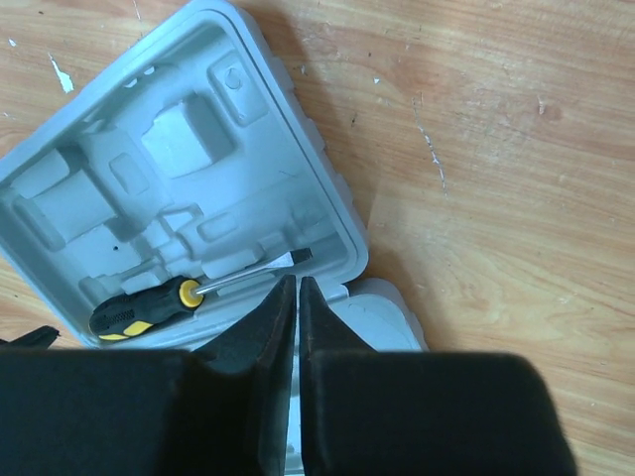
- The spot at column 457, row 243: how much farther than the spot at column 346, row 28?
(A) 9.6 cm (B) 5.3 cm (C) 3.0 cm (D) 1.6 cm
- (C) 3.0 cm
- Where along the depth axis is the spot at column 314, row 307, counting from the camera?
(A) 6.8 cm (B) 10.9 cm
- (B) 10.9 cm
- Q: distance between the spot at column 347, row 135 and the spot at column 546, row 144?
(A) 3.5 cm (B) 7.6 cm (C) 1.6 cm
- (B) 7.6 cm
